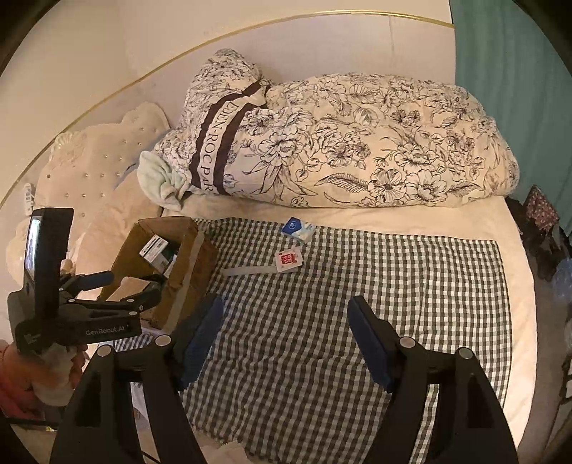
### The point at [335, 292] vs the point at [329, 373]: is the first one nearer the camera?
no

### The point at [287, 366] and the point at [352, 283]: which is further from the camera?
point at [352, 283]

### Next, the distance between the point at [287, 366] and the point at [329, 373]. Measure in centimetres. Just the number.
8

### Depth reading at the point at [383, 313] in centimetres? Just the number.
36

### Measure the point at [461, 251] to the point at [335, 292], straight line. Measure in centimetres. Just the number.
30

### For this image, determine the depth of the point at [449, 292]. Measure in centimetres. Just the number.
33

